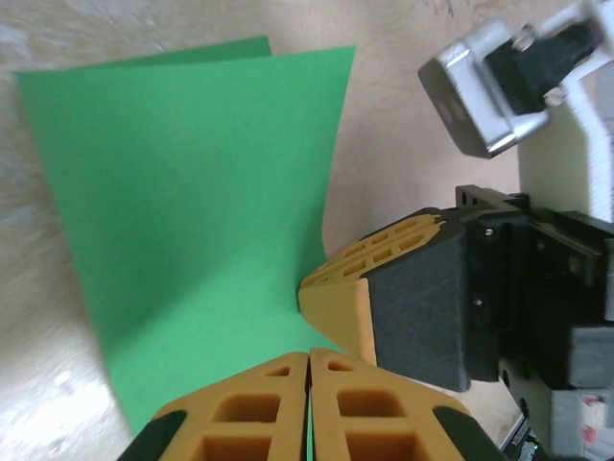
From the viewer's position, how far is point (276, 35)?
5.54 inches

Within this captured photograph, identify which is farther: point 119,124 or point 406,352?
point 406,352

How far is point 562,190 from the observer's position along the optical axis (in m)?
0.129

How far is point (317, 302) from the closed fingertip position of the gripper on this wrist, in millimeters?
57

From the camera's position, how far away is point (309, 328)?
0.553 feet

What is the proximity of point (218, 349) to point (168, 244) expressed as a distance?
4.5 centimetres

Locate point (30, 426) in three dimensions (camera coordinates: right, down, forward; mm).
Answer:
(-75, 54, 101)

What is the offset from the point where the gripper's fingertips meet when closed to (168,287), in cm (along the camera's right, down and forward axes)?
(-4.4, -1.5, 2.7)

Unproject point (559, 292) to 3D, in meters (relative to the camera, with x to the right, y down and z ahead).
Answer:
(0.079, 0.020, 0.114)

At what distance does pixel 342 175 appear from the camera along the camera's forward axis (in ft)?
0.565

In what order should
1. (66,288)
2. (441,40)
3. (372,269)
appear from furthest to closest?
1. (441,40)
2. (372,269)
3. (66,288)

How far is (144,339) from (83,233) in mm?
38

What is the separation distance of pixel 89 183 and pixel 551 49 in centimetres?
13.7

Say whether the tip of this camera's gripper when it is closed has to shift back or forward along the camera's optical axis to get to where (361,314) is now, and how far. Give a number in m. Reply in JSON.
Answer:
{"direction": "forward", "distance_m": 0.039}

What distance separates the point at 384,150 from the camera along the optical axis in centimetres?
19.1

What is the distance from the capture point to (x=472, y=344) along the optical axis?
0.443 feet

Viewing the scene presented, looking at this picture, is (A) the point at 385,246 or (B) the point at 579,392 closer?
(B) the point at 579,392

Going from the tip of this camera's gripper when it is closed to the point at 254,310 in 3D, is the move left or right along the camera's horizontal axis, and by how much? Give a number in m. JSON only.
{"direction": "left", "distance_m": 0.020}

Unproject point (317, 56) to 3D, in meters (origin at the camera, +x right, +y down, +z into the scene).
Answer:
(0.006, -0.071, 0.154)

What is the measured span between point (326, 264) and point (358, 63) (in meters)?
0.093

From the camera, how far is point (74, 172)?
0.101 metres

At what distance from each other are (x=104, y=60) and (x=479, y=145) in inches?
4.90

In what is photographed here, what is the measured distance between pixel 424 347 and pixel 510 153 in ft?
0.763

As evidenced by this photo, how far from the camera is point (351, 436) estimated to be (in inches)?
2.28

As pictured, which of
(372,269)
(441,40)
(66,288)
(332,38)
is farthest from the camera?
(441,40)

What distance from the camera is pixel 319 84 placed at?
156 millimetres
